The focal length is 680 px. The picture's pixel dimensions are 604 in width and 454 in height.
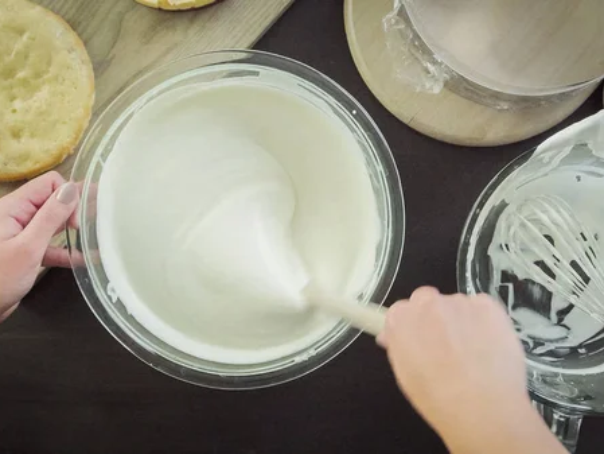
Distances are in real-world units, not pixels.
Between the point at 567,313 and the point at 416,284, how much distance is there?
0.18m

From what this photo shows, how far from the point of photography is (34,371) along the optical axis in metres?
0.85

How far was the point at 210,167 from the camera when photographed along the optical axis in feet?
2.25

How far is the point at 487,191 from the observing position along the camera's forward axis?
2.32ft

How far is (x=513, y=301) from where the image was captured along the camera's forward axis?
77 centimetres

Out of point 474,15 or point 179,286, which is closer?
point 179,286

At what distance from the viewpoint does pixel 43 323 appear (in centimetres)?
85

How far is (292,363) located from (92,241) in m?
0.24

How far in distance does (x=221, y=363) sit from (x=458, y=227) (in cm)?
33

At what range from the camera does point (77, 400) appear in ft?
2.79

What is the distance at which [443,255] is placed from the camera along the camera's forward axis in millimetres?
814

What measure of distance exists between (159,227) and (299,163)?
157 millimetres

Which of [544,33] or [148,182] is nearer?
[148,182]

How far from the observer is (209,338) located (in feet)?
2.29

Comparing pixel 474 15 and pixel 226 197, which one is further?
pixel 474 15

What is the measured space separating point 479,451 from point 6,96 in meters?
0.63

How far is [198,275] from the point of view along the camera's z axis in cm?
68

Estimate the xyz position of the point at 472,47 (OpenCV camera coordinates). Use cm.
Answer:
(21, -22, 82)

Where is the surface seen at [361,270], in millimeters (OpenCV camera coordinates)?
(61, 44, 697)

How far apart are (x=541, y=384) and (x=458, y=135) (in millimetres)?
289

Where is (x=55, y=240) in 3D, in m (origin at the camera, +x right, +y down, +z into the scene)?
(-0.28, 0.02, 0.77)
